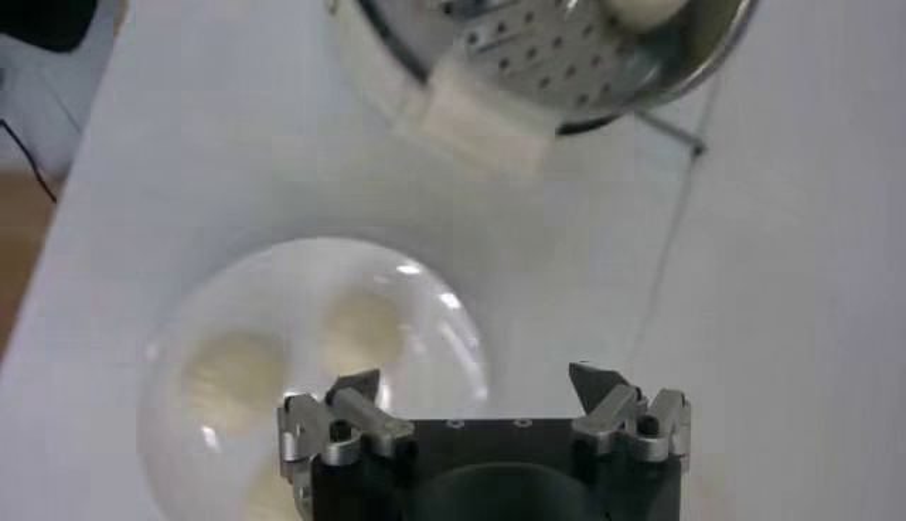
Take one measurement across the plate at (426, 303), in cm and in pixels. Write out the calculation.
Actual size ≈ 29.3 cm
Opposite edges: (139, 437), (452, 292)
Size in pixels = √((452 - 139)² + (437 - 292)²) = 345 px
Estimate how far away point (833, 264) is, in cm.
66.2
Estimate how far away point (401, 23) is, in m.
0.291
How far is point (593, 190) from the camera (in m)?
0.525
